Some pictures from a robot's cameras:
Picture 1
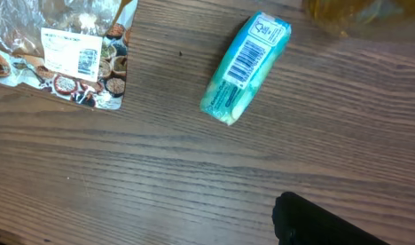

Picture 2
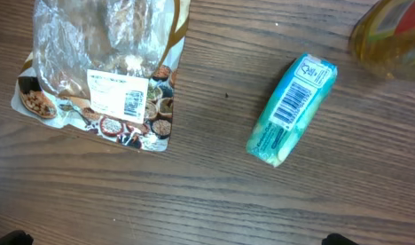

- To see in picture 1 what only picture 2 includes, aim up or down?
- Up
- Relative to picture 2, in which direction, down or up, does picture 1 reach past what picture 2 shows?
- Down
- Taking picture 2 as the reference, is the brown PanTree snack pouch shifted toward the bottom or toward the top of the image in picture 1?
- Toward the top
